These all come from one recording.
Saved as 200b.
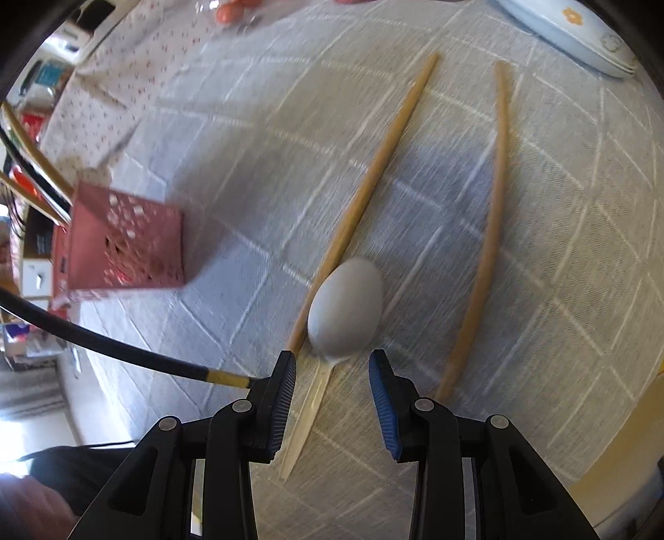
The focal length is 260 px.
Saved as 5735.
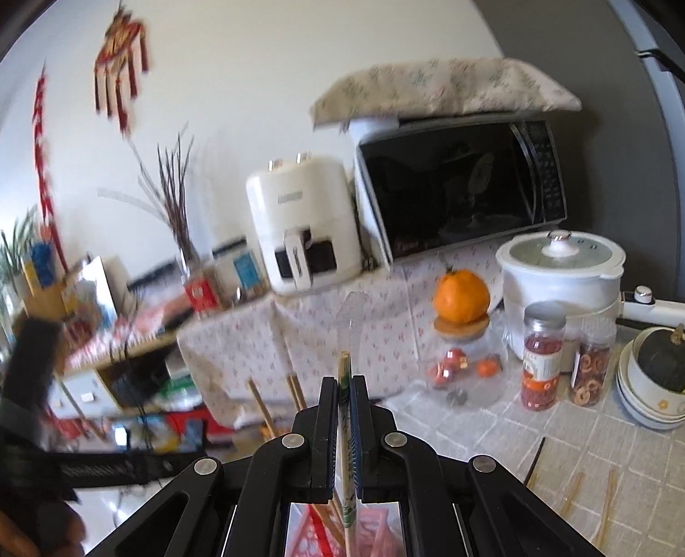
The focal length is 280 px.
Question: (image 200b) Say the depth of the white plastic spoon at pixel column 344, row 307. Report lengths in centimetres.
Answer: Close to 12.0 cm.

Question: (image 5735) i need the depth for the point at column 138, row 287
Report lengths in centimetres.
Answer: It's 85.2 cm away.

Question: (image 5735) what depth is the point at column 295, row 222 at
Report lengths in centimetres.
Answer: Estimated at 58.0 cm.

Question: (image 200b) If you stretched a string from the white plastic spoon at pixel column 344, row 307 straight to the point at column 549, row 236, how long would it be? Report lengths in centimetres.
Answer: My estimate is 11.8 cm.

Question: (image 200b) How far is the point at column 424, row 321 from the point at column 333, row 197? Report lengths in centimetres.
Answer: Best guess: 8.2 cm.

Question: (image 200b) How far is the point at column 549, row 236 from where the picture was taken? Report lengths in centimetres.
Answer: Its depth is about 9.8 cm.

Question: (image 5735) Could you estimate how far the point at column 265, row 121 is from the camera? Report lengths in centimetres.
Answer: The depth is 76.5 cm.

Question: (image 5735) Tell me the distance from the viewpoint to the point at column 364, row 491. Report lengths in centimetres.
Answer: 5.8 cm from the camera.

